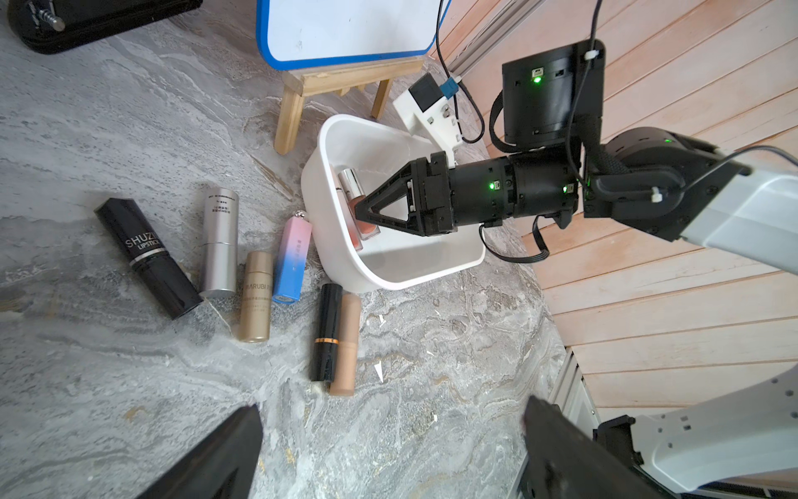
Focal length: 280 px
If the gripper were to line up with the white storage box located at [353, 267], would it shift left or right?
Left, I think.
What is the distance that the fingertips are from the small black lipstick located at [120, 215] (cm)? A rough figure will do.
Roughly 19 cm.
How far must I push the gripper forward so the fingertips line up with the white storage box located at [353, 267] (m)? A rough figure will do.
About 0.13 m, forward only.
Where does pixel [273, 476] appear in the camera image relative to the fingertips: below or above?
In the camera image, pixel [273, 476] is below the fingertips.
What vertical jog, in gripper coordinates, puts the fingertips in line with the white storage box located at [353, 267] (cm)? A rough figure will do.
The up/down offset of the white storage box located at [353, 267] from the tool axis, in the end effector's frame, is 2 cm down.
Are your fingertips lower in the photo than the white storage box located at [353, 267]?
Yes.
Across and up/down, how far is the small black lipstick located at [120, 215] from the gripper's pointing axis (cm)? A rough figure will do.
It's 16 cm to the left and 3 cm up in the gripper's frame.
